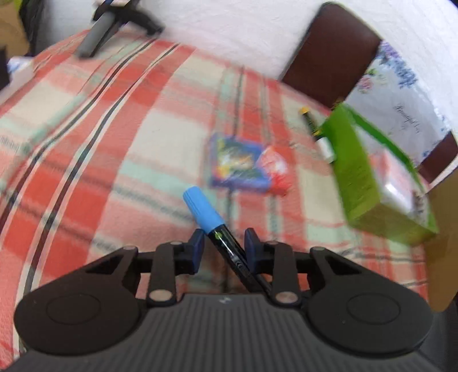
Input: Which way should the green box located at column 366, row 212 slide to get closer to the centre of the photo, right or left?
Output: left
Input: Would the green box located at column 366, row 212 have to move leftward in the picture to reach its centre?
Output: yes
